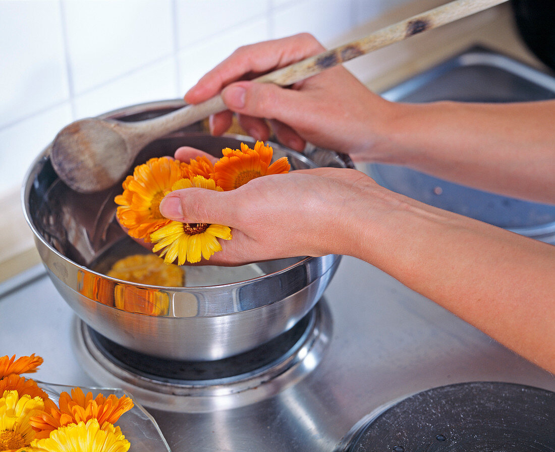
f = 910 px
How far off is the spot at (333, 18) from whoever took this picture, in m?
0.99 metres

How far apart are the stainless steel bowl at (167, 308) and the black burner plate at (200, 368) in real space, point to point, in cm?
11 centimetres

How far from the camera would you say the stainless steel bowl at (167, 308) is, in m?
0.60 metres

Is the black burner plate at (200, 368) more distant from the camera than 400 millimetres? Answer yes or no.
Yes

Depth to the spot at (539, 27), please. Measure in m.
0.99 metres

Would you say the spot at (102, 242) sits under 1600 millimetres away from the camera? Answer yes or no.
Yes

